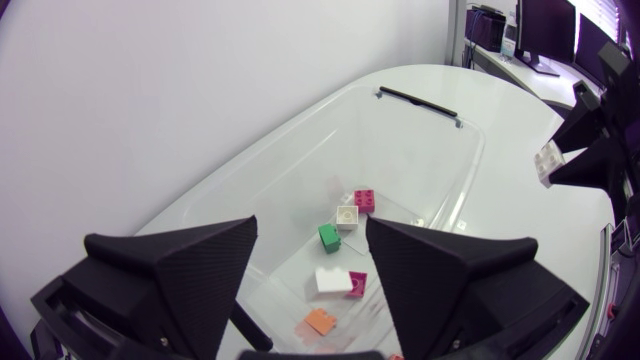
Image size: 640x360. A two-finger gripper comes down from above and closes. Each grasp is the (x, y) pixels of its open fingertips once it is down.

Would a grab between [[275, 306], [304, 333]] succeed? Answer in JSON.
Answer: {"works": false, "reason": "slips"}

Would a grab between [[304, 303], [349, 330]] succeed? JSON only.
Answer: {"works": true}

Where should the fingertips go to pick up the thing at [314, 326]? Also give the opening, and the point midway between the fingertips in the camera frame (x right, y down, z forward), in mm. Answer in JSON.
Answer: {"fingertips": [[306, 309], [339, 334]], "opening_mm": 55, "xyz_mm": [15, 202, 236]}

